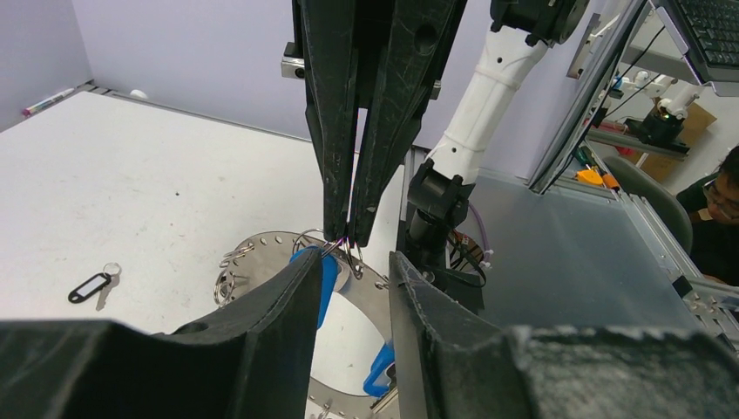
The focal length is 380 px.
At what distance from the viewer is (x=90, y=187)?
58.4 centimetres

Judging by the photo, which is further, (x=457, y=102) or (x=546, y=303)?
(x=457, y=102)

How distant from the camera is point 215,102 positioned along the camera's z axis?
0.852 meters

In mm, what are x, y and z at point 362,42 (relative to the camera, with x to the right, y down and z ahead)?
(-2, -64, 141)

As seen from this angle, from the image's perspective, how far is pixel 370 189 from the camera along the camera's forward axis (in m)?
0.143

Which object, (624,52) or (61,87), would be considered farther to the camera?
(61,87)

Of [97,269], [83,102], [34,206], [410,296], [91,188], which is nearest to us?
[410,296]

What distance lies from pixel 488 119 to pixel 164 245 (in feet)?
1.543

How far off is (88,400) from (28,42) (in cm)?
95.9

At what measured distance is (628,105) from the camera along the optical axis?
1.272 meters

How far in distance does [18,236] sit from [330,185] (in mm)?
564

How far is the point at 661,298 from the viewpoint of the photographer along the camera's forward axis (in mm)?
640

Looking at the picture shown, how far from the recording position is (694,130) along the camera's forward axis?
8.155 ft

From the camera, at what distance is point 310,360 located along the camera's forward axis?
122 mm

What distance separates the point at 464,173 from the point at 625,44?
410 mm

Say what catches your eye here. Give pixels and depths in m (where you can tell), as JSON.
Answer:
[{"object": "pen", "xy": [45, 102], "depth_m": 0.747}, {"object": "black-tagged key", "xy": [89, 286], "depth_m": 0.452}, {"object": "ring", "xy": [265, 251]}, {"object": "person", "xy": [719, 210], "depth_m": 1.149}]

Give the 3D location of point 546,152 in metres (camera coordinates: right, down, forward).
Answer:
(0.376, -0.129, 0.786)

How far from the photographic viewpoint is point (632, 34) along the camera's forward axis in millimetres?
624
